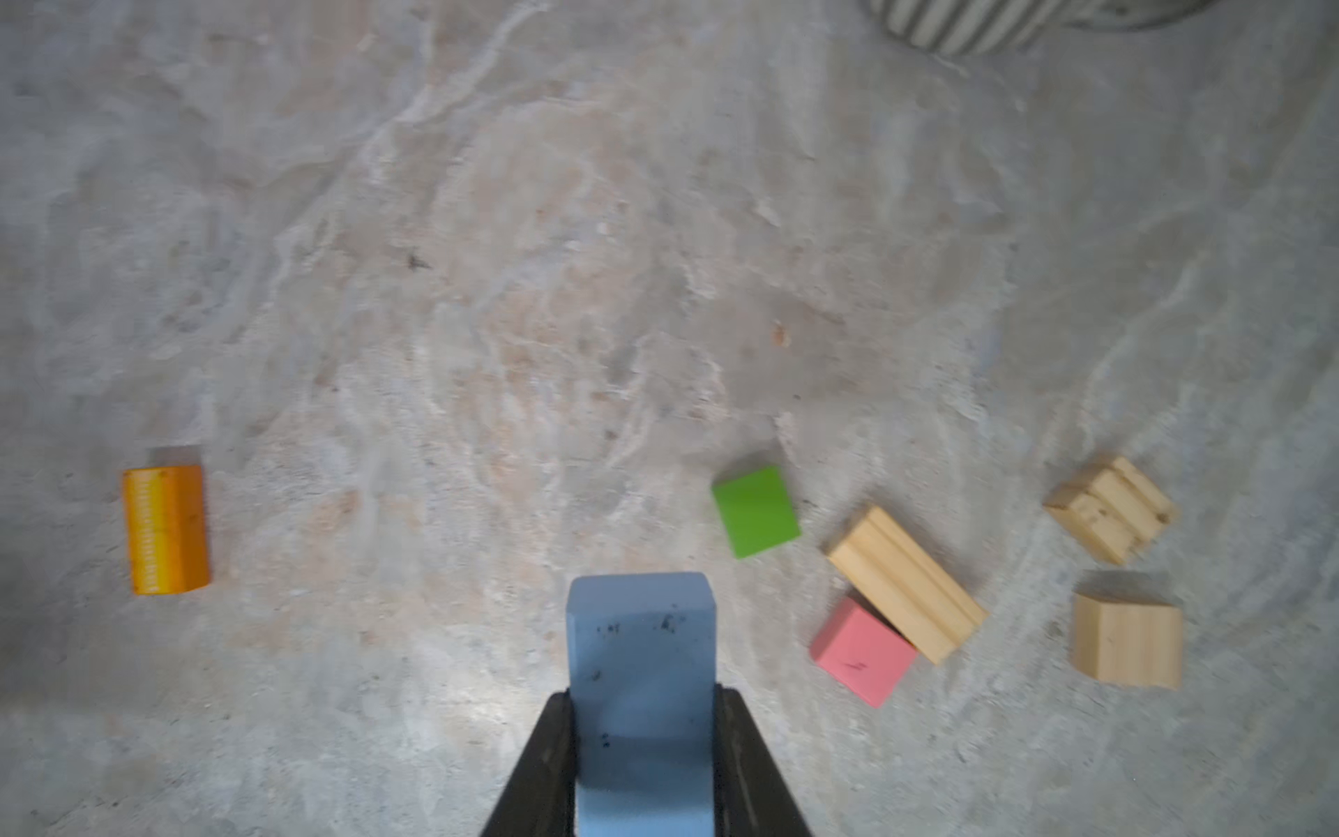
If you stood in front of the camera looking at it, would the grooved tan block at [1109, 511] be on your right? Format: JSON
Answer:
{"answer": "no"}
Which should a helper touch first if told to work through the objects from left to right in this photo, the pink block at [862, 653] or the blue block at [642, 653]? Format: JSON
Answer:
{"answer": "the blue block"}
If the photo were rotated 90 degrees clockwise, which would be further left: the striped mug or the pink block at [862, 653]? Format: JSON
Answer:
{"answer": "the pink block"}
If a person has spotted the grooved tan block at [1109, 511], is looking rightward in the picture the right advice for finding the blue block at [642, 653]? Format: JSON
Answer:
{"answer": "no"}
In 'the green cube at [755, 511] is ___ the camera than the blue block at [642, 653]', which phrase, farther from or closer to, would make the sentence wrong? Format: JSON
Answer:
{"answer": "closer to"}
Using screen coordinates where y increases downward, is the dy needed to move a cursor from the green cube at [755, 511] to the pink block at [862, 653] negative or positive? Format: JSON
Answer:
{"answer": "positive"}
